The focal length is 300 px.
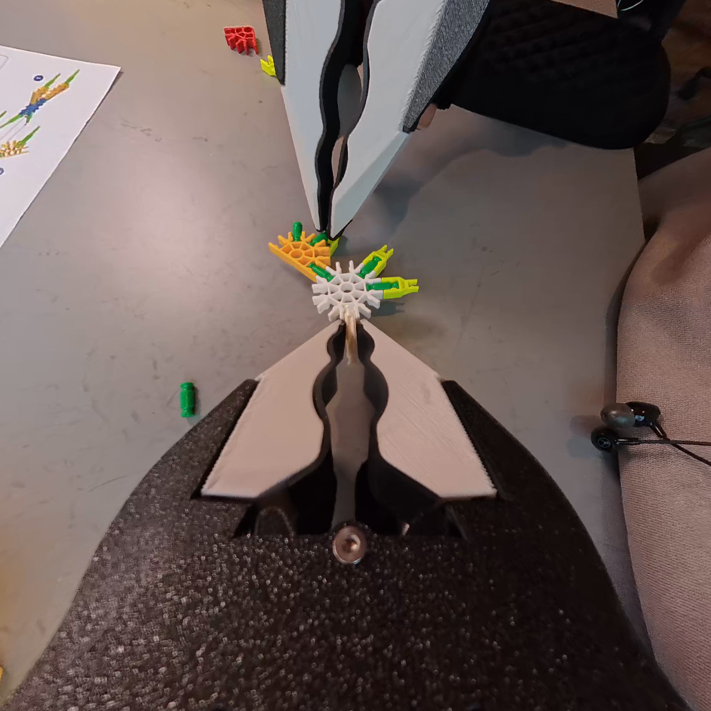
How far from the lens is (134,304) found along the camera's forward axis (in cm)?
17.3

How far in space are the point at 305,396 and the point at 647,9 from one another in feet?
3.247

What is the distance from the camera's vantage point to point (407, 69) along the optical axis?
0.117 metres

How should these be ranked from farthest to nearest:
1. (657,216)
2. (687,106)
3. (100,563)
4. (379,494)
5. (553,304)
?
(687,106)
(657,216)
(553,304)
(379,494)
(100,563)

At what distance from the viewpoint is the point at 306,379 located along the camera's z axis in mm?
97

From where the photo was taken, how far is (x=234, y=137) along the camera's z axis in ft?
0.702

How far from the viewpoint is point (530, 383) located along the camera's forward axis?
0.168 metres

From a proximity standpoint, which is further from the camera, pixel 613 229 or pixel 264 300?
pixel 613 229

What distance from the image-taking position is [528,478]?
6.8 centimetres

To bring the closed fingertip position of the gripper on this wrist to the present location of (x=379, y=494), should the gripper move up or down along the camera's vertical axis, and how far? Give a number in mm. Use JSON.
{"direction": "down", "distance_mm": 50}

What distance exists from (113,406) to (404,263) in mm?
181

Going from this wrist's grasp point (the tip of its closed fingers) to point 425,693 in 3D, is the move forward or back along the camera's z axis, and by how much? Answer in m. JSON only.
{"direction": "back", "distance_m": 0.115}

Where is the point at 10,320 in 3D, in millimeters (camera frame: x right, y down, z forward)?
(-192, -19, 166)

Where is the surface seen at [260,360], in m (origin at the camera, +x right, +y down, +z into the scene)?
(-0.053, 0.003, 0.166)

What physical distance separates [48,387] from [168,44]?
0.918ft

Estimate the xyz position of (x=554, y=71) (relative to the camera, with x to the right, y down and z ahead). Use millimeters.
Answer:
(145, -206, 216)

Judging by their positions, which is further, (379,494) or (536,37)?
(536,37)

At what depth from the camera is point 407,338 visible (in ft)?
0.570

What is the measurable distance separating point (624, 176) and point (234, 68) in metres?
0.307

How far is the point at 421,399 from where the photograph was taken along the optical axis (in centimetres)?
9.0

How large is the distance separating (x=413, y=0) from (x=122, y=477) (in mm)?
232

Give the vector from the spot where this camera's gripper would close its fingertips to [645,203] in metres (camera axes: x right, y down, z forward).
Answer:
(0.210, -0.096, 0.064)

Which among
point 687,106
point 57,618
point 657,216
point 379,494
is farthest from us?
point 687,106

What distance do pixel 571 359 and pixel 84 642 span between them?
0.213m

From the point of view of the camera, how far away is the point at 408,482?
6.7 cm

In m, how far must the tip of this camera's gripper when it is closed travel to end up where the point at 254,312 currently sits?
0.064

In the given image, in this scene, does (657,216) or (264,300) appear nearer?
(264,300)
